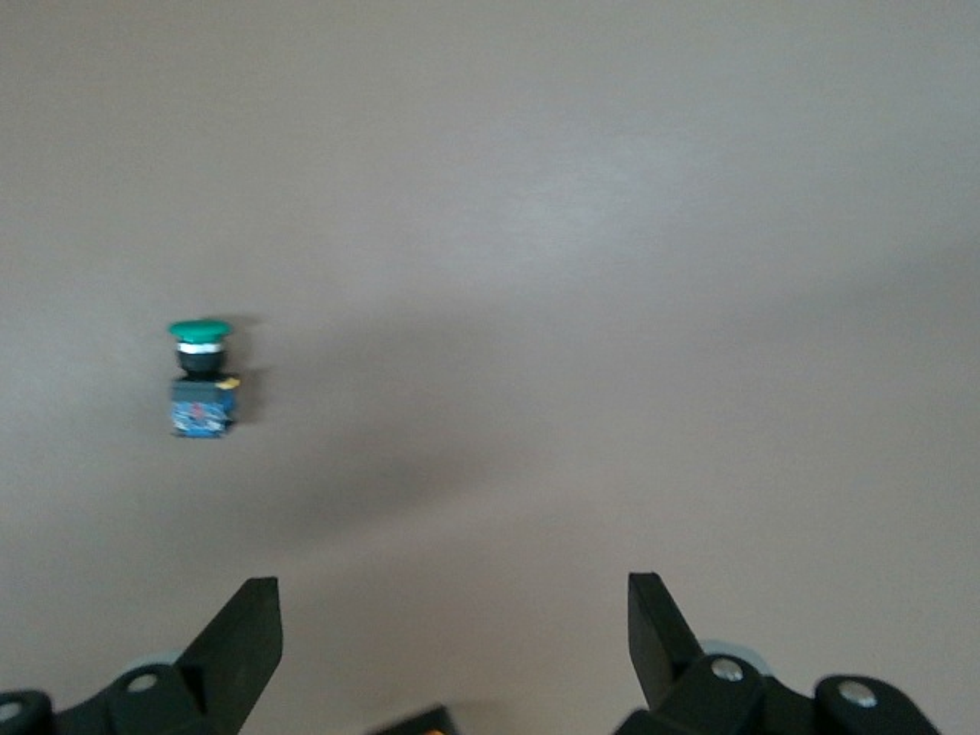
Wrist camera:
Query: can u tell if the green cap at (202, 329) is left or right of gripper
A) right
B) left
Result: B
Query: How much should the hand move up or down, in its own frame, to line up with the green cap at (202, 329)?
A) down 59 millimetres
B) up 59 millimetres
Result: B
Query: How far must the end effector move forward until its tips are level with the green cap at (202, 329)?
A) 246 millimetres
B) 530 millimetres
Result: A
